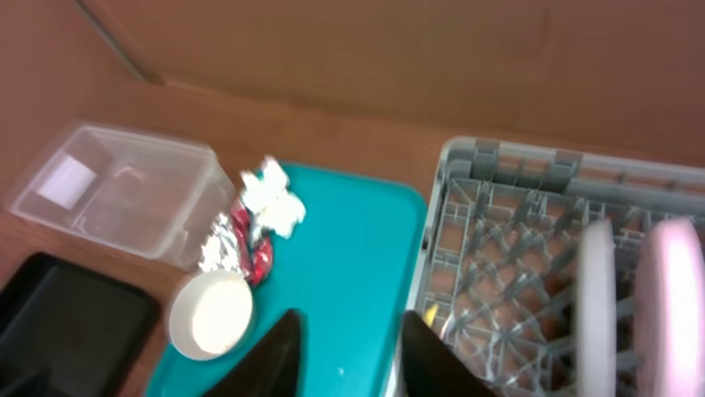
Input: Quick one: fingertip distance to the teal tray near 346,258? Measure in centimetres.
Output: 43.6
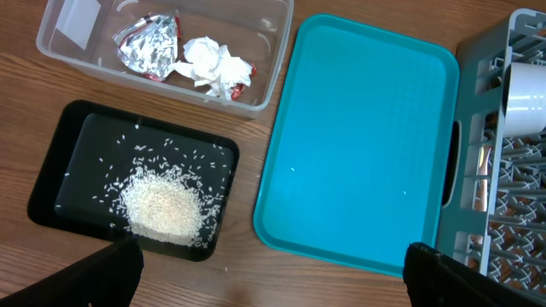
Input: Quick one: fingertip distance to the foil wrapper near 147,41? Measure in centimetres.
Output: 44.7
